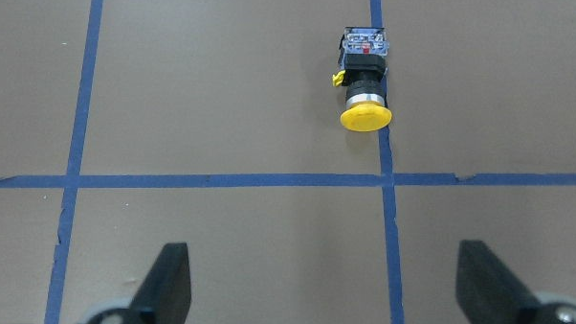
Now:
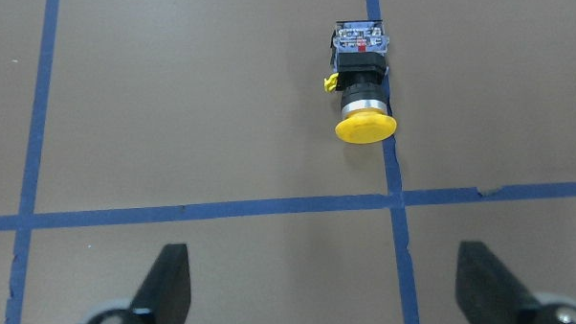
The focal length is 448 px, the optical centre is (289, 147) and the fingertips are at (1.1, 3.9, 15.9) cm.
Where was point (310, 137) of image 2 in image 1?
[318, 123]
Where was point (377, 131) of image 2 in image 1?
[375, 121]
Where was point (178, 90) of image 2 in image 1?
[206, 77]
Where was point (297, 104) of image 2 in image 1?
[308, 94]
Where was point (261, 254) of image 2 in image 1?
[272, 219]
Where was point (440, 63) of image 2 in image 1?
[431, 68]
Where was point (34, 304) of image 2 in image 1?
[79, 249]
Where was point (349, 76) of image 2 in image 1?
[354, 73]
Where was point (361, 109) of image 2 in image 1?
[363, 101]
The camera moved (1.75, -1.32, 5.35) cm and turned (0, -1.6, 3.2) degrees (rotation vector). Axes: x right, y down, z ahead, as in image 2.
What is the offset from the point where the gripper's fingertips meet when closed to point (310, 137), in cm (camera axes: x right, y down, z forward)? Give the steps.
In image 1: (318, 123)
Lens distortion: small
Without the rotation = (318, 123) rotated by (0, 1.6, -3.2) degrees = (329, 121)
Disparity in x = 329 − 310 = 19 px
Pixels from centre = 329 − 289 = 40 px
Depth = (focal length × move right − pixels from centre × move ahead) / disparity = (448 × 1.75 − 40 × 5.35) / 19 = (784 − 214) / 19 = 570 / 19 = 30.0 cm
Right of the camera = (x − centre x) × depth / focal length = (310 − 289) × 30.0 / 448 = 1.4 cm
Down from the camera = (y − centre y) × depth / focal length = (137 − 147) × 30.0 / 448 = -0.7 cm
From the fingertips = (right, down, depth) − fingertips = (1.4, -0.7, 30.0) − (1.1, 3.9, 15.9) = (0.3, -4.6, 14.1) cm
If I closed now, would that point be between the fingertips? no
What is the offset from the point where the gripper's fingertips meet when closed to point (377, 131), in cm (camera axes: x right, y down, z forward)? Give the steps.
In image 1: (375, 121)
Lens distortion: small
Without the rotation = (375, 121) rotated by (0, 1.6, -3.2) degrees = (386, 116)
Disparity in y = 116 − 131 = -15 px
Pixels from centre = 116 − 147 = -31 px
Depth = (focal length × move down − pixels from centre × move ahead) / disparity = (448 × (-1.32) − (-31) × 5.35) / (-15) = (-591.36 − (-165.85)) / (-15) = -425.51 / (-15) = 28.4 cm
Right of the camera = (x − centre x) × depth / focal length = (377 − 289) × 28.4 / 448 = 5.6 cm
Down from the camera = (y − centre y) × depth / focal length = (131 − 147) × 28.4 / 448 = -1.0 cm
From the fingertips = (right, down, depth) − fingertips = (5.6, -1.0, 28.4) − (1.1, 3.9, 15.9) = (4.5, -4.9, 12.5) cm
If I closed now, would that point be between the fingertips? no
